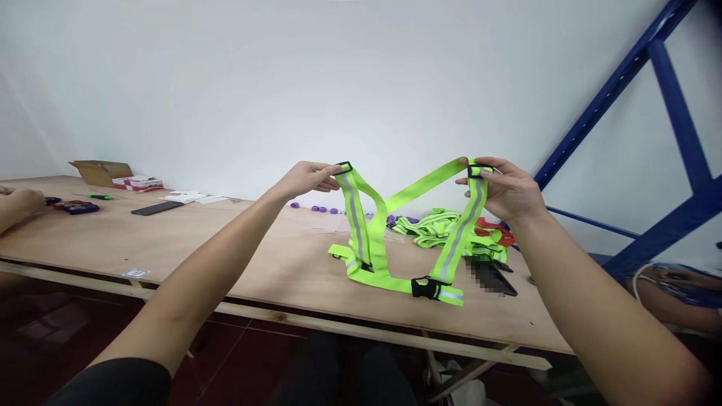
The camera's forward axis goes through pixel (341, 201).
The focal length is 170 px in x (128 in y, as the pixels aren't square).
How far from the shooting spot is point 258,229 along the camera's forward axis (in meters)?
0.260

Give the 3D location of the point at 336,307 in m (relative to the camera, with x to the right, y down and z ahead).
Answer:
(-0.011, 0.308, 0.382)

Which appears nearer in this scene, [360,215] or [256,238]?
[256,238]

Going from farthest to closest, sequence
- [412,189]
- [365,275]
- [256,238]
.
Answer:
[365,275] > [412,189] > [256,238]

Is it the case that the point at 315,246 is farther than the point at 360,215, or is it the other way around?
the point at 315,246

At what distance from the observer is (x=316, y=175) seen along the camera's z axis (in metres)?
0.310

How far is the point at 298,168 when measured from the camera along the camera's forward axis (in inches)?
11.98

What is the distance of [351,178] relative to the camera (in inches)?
13.74

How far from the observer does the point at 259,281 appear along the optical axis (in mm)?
407

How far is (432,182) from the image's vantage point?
0.334m

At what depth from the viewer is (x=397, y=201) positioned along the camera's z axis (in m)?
0.362

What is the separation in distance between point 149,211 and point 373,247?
940 mm

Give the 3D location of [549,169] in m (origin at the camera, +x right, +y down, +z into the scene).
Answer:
(0.866, -0.173, 0.727)

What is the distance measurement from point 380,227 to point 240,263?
0.268 m

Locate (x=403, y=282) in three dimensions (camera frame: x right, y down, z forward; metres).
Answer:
(0.158, 0.274, 0.444)

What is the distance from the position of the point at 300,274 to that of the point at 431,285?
30.4 centimetres

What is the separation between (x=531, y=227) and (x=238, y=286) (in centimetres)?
55.6

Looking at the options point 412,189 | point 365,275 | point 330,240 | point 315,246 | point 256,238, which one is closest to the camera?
point 256,238

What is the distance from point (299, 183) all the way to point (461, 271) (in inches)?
27.65

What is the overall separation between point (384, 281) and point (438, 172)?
14.11 inches

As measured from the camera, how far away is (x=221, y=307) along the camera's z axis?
478mm

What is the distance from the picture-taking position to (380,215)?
384mm

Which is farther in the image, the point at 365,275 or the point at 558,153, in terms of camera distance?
the point at 558,153
